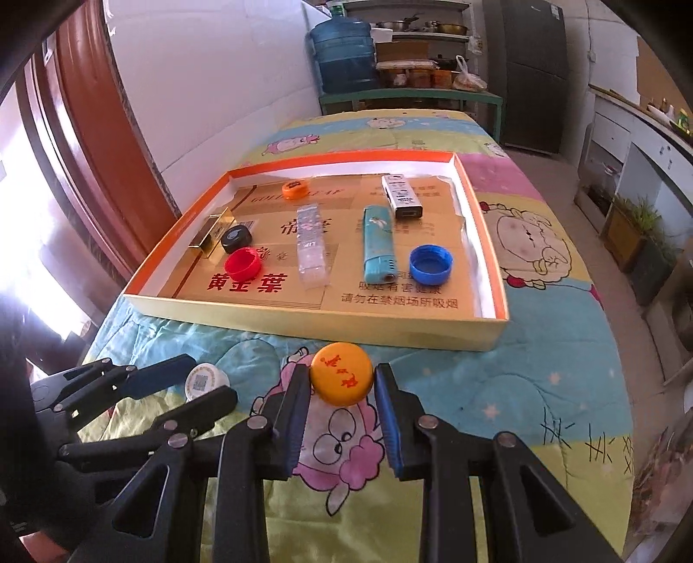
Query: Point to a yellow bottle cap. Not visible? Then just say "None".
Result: (342, 379)
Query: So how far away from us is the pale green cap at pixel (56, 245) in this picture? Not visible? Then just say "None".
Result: None
